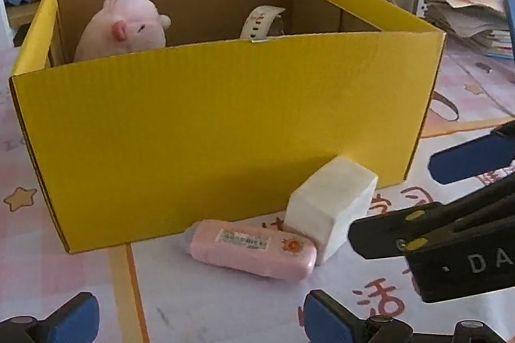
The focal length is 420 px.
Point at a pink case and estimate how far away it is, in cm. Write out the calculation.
Location: (251, 249)
Edges: (192, 235), (315, 262)
Apparent span = √((315 − 192)² + (262 − 235)²) = 126 px
True span ≈ 6.9 cm
Distance = focal length × true span ÷ apparent span = 420 × 6.9 ÷ 126 = 23.0 cm
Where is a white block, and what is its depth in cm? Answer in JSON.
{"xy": [332, 204], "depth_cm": 21.1}
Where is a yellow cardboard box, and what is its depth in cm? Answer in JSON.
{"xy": [218, 127], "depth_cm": 20.6}
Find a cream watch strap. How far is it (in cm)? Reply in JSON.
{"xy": [260, 22], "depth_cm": 30.9}
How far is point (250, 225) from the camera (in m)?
0.254
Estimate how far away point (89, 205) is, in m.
0.220
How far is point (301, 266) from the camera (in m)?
0.210
